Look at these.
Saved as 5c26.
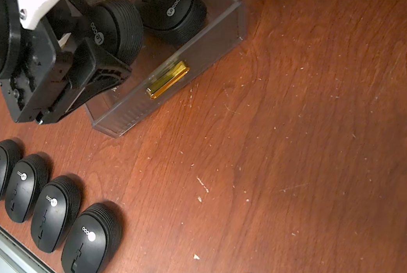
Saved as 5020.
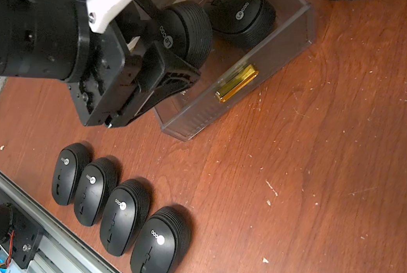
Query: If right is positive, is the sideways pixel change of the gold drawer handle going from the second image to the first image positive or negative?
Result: negative
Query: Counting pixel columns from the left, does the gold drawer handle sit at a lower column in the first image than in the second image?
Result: yes
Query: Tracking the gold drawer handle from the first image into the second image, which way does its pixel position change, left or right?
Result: right
